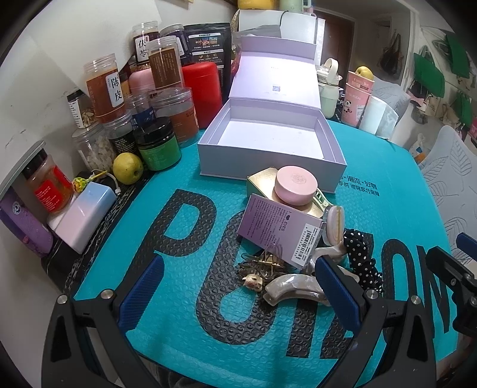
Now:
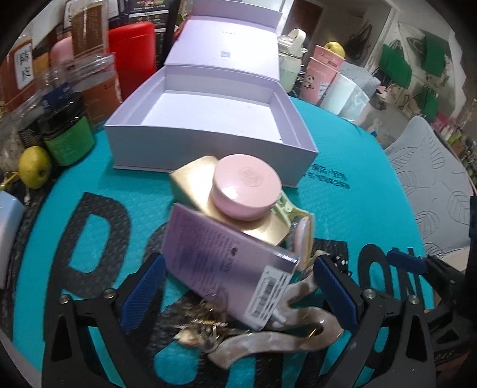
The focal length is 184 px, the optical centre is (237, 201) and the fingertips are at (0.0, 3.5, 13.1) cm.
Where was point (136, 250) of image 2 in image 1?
[220, 226]
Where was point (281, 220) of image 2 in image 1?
[319, 208]
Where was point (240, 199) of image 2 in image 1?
[292, 190]
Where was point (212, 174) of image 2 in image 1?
[274, 178]
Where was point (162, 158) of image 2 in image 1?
[237, 168]
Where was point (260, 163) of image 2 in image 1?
[304, 171]
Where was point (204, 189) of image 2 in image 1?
[269, 187]
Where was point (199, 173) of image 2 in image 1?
[266, 178]
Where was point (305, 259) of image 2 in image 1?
[336, 237]
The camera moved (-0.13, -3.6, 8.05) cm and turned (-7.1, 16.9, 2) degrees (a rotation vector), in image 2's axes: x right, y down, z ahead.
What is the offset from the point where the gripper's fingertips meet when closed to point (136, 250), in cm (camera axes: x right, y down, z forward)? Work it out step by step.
Match in image 1: (220, 226)
Lens distortion: too large to triangulate
Estimated depth ≈ 13.7 cm
Right of the camera ≈ -8.7 cm
Down from the camera ≈ 4.2 cm
Offset = (right, down, depth) − fingertips = (-8.7, 4.2, 13.7) − (0.0, 3.5, 13.1) = (-8.7, 0.7, 0.6) cm
Is that point where the fingertips would close? no
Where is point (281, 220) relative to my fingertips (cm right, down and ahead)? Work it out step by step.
Match in image 1: (319, 208)
Lens distortion: small
With the camera's turn undone = (319, 208) rotated by (7.1, -16.9, -2) degrees = (260, 184)
Shift in y = 184 − 220 = -36 px
Pixels from centre = 184 − 201 = -17 px
Depth = (focal length × move down − pixels from centre × move ahead) ÷ shift = (184 × (-3.6) − (-17) × 8.05) ÷ (-36) = (-662.4 − (-136.85)) ÷ (-36) = -525.55 ÷ (-36) = 14.6 cm
Right of the camera = (x − centre x) × depth ÷ focal length = (281 − 237) × 14.6 ÷ 184 = 3.5 cm
Down from the camera = (y − centre y) × depth ÷ focal length = (220 − 201) × 14.6 ÷ 184 = 1.5 cm
Offset = (right, down, depth) − fingertips = (3.5, 1.5, 14.6) − (0.0, 3.5, 13.1) = (3.5, -2.0, 1.5) cm
Is that point where the fingertips would close? no
